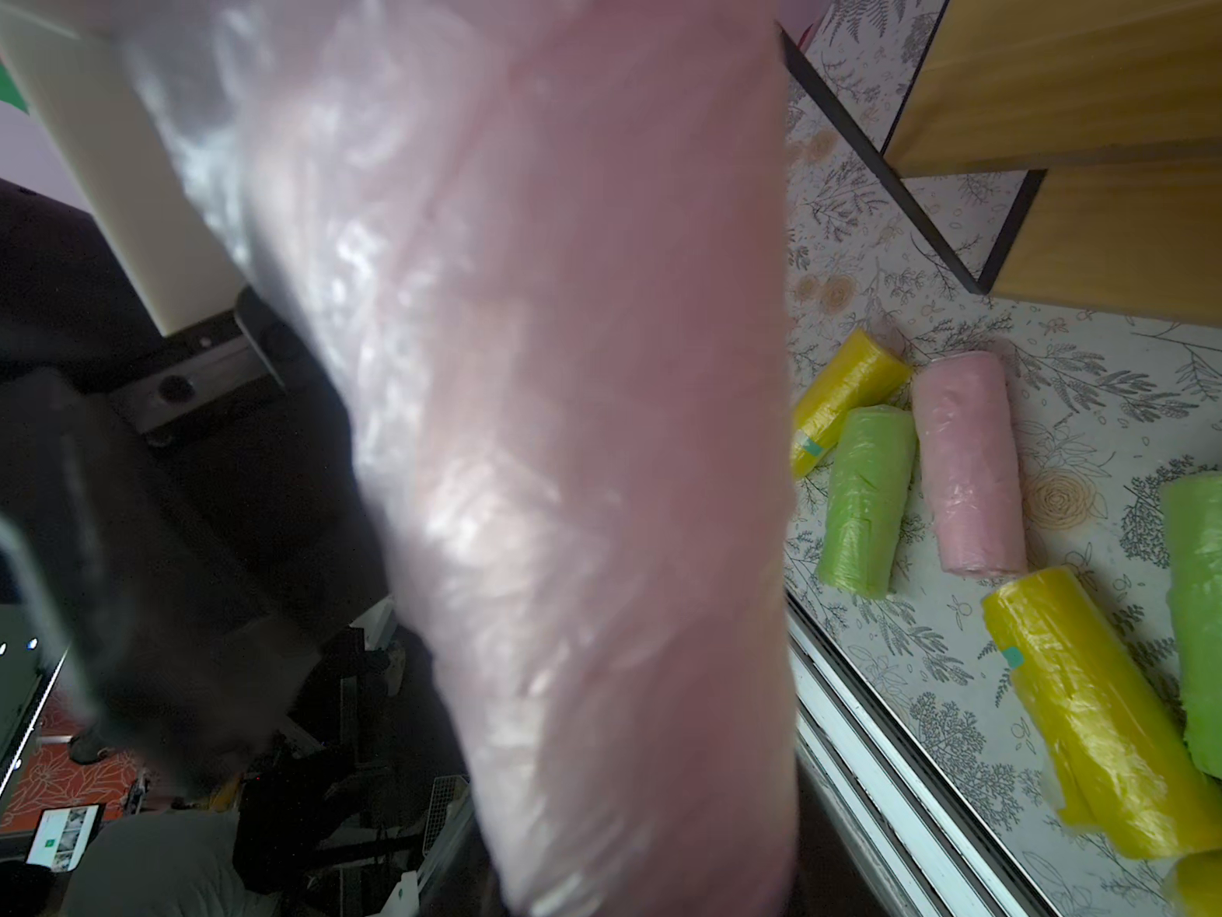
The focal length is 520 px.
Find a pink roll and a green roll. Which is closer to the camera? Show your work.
Pink roll: pixel (961, 403), depth ≈ 36.3 cm
Green roll: pixel (872, 455), depth ≈ 40.2 cm
Depths: 36.3 < 40.2
Answer: pink roll
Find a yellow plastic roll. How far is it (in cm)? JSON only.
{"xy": [1136, 792], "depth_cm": 25.8}
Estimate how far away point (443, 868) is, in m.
0.065
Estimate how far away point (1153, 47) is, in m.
0.213
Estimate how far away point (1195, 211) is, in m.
0.322
